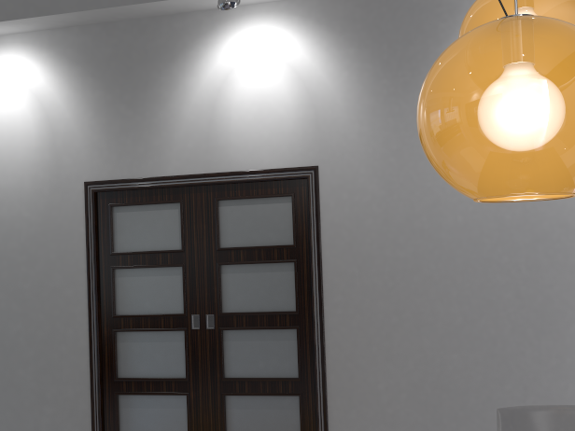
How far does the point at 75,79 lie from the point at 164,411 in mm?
2486

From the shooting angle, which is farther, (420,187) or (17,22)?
(17,22)

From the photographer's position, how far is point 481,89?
1269 mm

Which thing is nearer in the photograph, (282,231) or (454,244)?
(454,244)

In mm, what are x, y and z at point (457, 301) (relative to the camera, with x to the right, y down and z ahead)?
(1088, 551, 5227)

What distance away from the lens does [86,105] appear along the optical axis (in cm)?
611

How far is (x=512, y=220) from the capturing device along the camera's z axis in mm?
5140

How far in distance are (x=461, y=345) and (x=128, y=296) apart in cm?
239

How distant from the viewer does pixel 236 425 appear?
224 inches

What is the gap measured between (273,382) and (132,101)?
7.30ft

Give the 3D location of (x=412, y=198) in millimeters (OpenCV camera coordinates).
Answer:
(810, -112, 5344)

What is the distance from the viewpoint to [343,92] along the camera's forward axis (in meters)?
5.51

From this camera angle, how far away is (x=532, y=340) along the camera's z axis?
5.07 metres

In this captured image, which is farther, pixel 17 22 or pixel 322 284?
pixel 17 22

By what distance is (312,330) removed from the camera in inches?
218

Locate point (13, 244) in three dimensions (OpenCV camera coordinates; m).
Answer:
(-2.03, 0.22, 6.25)

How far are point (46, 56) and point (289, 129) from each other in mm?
1980

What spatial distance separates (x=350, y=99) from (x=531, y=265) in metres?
1.60

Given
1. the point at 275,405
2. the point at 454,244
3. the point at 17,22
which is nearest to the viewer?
the point at 454,244

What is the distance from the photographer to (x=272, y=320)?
18.5 ft

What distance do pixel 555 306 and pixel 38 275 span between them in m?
3.67

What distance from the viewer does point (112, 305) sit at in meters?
6.00

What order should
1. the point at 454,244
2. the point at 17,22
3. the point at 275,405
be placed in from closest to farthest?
the point at 454,244 < the point at 275,405 < the point at 17,22
